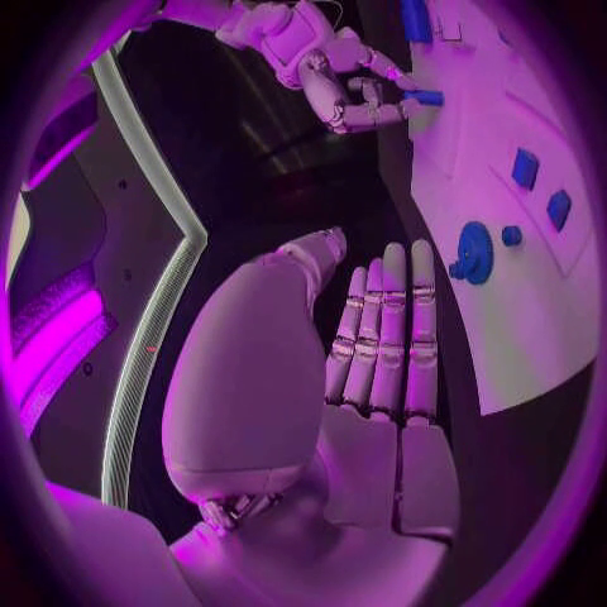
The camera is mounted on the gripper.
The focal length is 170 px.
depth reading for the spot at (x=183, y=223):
145.7 cm
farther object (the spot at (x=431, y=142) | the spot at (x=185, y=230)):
The spot at (x=185, y=230)
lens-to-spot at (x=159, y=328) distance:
119.5 cm
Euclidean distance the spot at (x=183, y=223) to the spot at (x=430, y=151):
199.1 cm
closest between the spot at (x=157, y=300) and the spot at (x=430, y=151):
The spot at (x=430, y=151)
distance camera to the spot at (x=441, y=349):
29.3 cm
